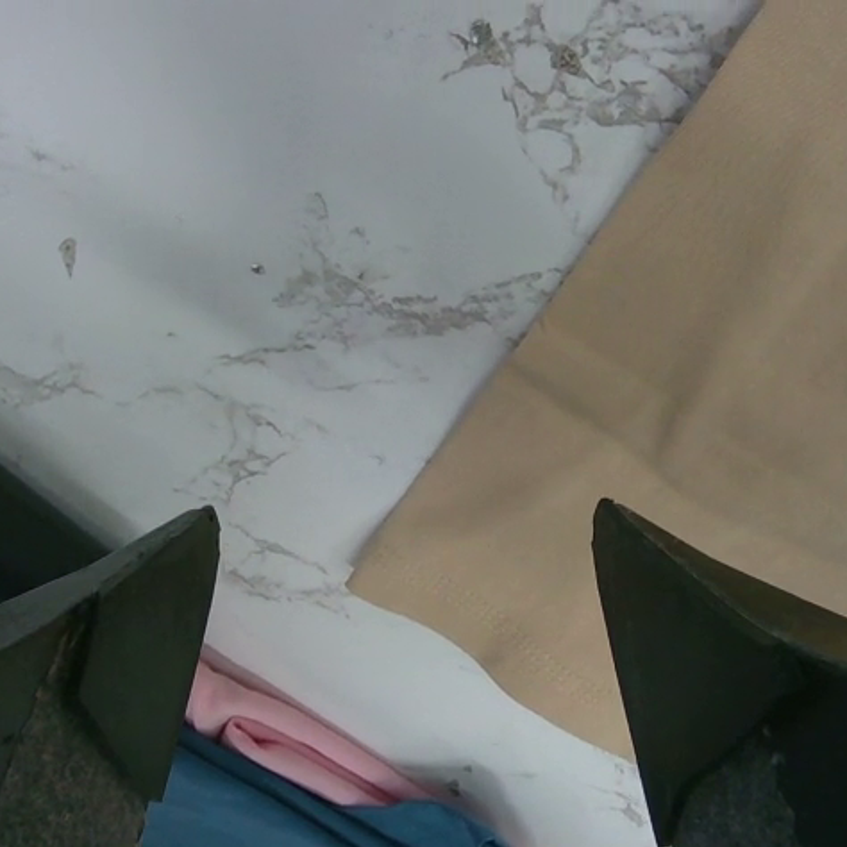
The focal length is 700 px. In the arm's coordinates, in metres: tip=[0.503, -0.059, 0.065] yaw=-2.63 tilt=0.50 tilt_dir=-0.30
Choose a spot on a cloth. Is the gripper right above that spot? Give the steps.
Cloth: pixel (744, 370)
Going straight down, the gripper lands at: (466, 419)
Error right in the image ≈ 0.065 m
Error up in the image ≈ 0.023 m
Image right, in the arm's axes = (cos(yaw), sin(yaw)) = (cos(-2.63), sin(-2.63)) = (-0.872, -0.490)
Image up, in the arm's axes = (-sin(yaw), cos(yaw)) = (0.490, -0.872)
Move = error right × image right + error up × image up = 0.065 × (-0.872, -0.490) + 0.023 × (0.490, -0.872) = (-0.045, -0.052) m
Target = tip + move = (0.503, -0.059) + (-0.045, -0.052) = (0.458, -0.111) m
Length of the move = √((-0.045)² + (-0.052)²) = 0.069 m
Lined up (within 0.02 m)? 0.069 ≥ 0.02, so no
